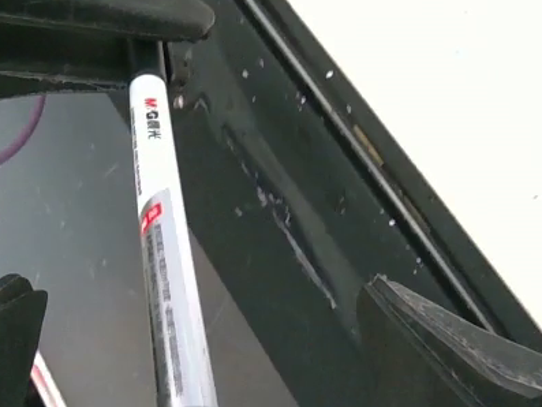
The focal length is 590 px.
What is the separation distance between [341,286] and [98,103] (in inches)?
9.60

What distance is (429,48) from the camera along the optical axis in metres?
0.305

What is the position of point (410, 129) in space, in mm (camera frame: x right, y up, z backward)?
(71, 39, -317)

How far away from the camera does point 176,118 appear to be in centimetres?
41.4

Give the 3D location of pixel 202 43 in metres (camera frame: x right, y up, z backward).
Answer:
(-0.046, 0.106, -0.390)

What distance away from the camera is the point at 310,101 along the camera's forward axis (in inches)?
13.86

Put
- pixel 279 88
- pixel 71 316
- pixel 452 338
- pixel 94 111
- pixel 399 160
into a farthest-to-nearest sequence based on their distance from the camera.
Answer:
1. pixel 71 316
2. pixel 94 111
3. pixel 279 88
4. pixel 399 160
5. pixel 452 338

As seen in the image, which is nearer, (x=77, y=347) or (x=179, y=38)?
(x=179, y=38)

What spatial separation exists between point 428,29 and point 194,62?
159 mm

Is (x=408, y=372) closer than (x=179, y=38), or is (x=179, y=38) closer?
(x=408, y=372)

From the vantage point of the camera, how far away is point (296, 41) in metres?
0.349

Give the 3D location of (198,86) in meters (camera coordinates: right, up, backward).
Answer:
(-0.049, 0.079, -0.398)

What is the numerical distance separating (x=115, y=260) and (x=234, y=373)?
14.1 centimetres

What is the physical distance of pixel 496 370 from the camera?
8.6 centimetres

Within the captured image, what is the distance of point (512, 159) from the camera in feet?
0.955

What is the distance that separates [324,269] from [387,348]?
0.781ft

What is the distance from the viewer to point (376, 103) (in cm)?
32.7

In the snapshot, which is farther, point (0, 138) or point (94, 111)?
point (0, 138)

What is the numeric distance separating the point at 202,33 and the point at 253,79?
205 mm

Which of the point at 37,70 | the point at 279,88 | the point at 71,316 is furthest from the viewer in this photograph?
the point at 71,316

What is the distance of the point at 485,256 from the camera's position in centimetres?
30.6

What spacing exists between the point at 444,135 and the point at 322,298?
0.123 metres

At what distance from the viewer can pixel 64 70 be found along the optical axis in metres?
0.160
